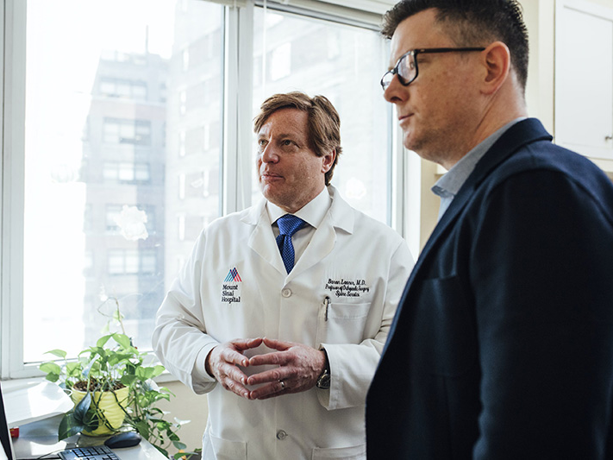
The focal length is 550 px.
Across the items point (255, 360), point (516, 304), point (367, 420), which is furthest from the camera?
point (255, 360)

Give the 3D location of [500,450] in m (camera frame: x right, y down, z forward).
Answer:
(0.22, 0.25, 0.63)

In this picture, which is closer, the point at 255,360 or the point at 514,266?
the point at 514,266

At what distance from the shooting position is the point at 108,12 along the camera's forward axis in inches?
83.2

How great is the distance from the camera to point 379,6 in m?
2.58

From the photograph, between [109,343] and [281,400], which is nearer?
[281,400]

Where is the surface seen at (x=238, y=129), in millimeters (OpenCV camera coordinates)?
(-287, -425, 2314)

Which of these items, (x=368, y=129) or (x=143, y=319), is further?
(x=368, y=129)

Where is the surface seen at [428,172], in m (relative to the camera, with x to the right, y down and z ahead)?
(0.59, -0.28, 2.67)

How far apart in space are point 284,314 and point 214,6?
1.49 m

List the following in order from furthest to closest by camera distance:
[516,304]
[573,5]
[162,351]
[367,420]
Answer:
[573,5]
[162,351]
[367,420]
[516,304]

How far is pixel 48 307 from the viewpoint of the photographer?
6.64 ft

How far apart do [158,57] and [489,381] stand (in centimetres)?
195

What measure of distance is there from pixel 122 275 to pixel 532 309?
1.81 metres

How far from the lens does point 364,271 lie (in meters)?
1.51

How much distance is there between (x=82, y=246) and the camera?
2.07 meters

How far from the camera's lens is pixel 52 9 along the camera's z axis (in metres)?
2.02

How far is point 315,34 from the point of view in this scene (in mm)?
2532

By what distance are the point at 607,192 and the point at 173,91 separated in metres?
1.87

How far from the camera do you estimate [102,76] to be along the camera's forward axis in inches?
82.5

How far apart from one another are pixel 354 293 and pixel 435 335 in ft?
2.46

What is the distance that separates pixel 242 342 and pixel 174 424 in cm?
84

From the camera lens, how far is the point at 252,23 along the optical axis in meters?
2.34
